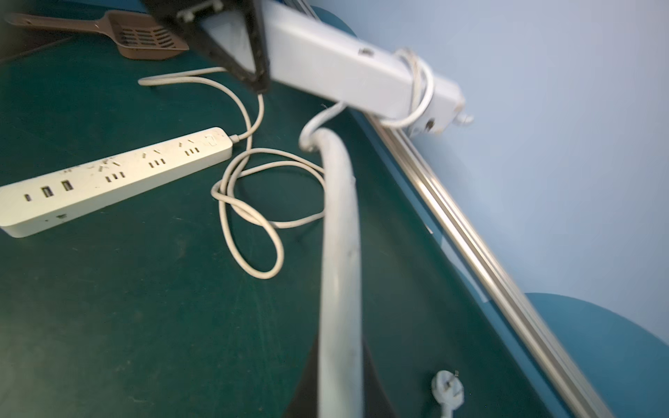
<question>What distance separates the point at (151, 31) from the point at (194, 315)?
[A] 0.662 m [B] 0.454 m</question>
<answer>B</answer>
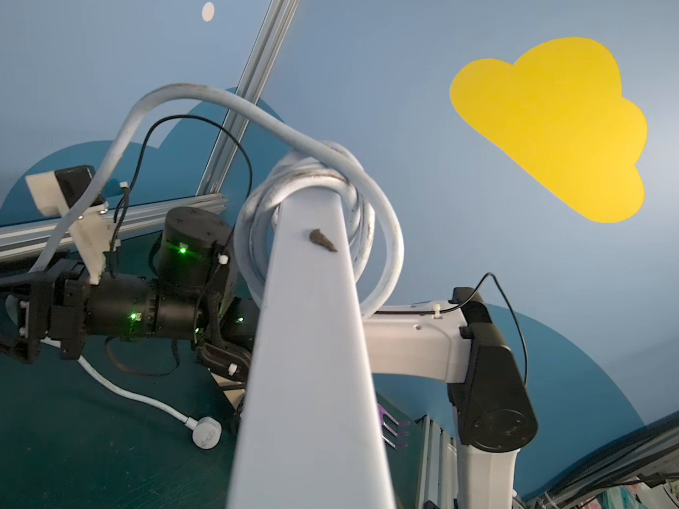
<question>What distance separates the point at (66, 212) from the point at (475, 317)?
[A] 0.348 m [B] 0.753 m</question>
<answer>A</answer>
